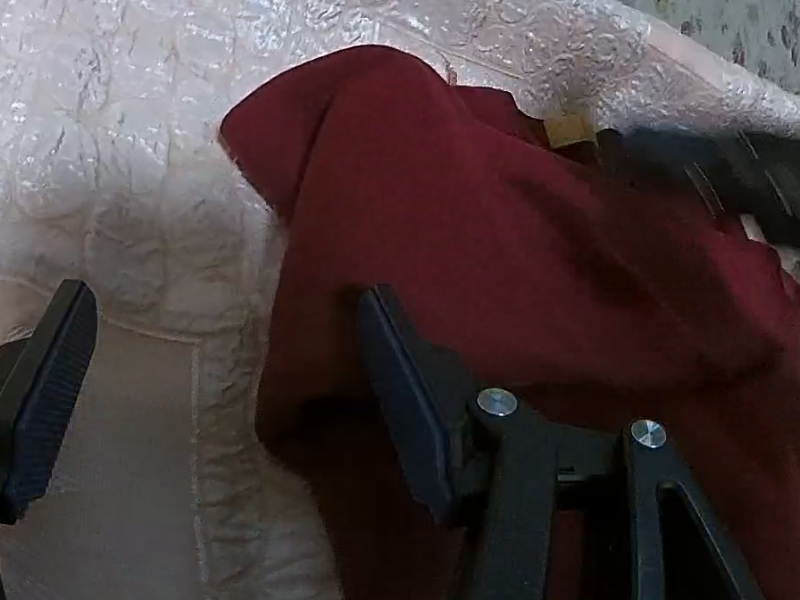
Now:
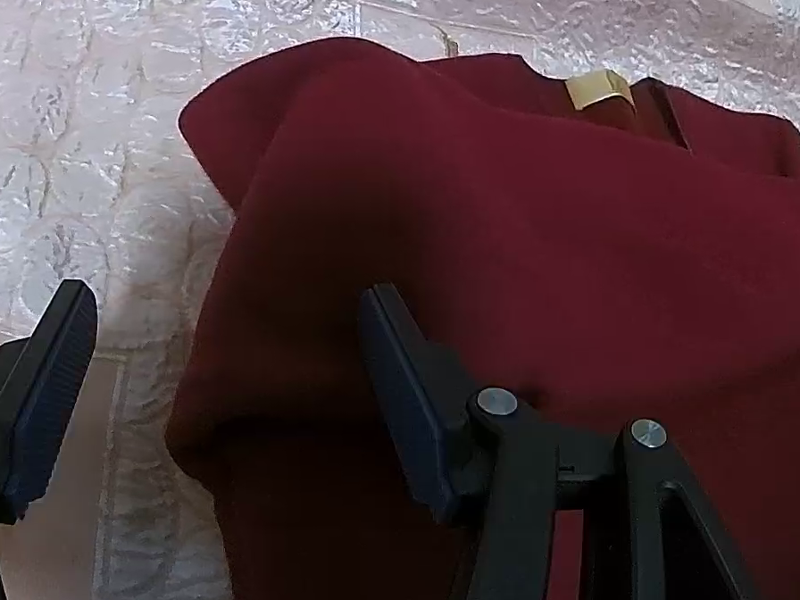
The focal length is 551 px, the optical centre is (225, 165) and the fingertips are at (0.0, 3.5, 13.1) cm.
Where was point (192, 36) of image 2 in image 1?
[226, 25]
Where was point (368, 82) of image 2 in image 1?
[405, 98]
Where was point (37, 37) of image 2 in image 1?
out of view
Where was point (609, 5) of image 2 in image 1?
[588, 61]
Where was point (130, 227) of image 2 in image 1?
[182, 208]
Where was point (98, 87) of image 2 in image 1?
[135, 61]
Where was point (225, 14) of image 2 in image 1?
[259, 10]
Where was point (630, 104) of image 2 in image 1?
[597, 150]
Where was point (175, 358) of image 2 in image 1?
[248, 344]
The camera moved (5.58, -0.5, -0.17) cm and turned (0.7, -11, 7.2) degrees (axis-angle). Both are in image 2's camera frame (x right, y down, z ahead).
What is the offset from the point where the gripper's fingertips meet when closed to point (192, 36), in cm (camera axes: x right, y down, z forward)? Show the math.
Match in image 1: (226, 25)
Lens distortion: small
Without the rotation = (226, 25) rotated by (-0.7, 11, -7.2) degrees = (315, 24)
Disparity in x = 315 - 192 = 123 px
Pixels from centre = 315 - 225 = 90 px
Depth = (focal length * move right - pixels from centre * move ahead) / disparity = (551 * 5.58 - 90 * (-0.17)) / 123 = (3074.58 - (-15.3)) / 123 = 3089.88 / 123 = 25.1 cm
Right of the camera = (x - centre x) * depth / focal length = (192 - 225) * 25.1 / 551 = -1.5 cm
Down from the camera = (y - centre y) * depth / focal length = (36 - 165) * 25.1 / 551 = -5.9 cm
From the fingertips = (right, down, depth) - fingertips = (-1.5, -5.9, 25.1) - (0.0, 3.5, 13.1) = (-1.5, -9.4, 12.0) cm
Between the fingers? no
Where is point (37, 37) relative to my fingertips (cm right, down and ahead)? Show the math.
Match in image 1: out of view, so can't triangulate
Depth ~ 24.0 cm
Right of the camera ~ -8.7 cm
Down from the camera ~ -6.0 cm
From the fingertips = (right, down, depth) - fingertips = (-8.7, -6.0, 24.0) - (0.0, 3.5, 13.1) = (-8.7, -9.5, 10.9) cm
Between the fingers? no
